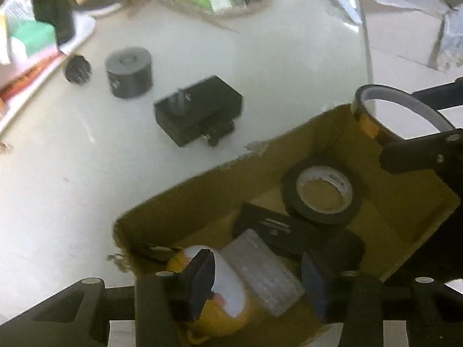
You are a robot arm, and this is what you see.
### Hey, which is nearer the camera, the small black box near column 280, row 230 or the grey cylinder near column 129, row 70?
small black box

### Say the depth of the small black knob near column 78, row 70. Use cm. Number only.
37.3

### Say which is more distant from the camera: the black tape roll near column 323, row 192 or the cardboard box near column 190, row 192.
black tape roll

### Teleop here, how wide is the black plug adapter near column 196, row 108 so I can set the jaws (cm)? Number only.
9.2

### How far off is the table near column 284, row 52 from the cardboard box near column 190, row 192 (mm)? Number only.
323

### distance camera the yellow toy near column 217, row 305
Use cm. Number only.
20.5

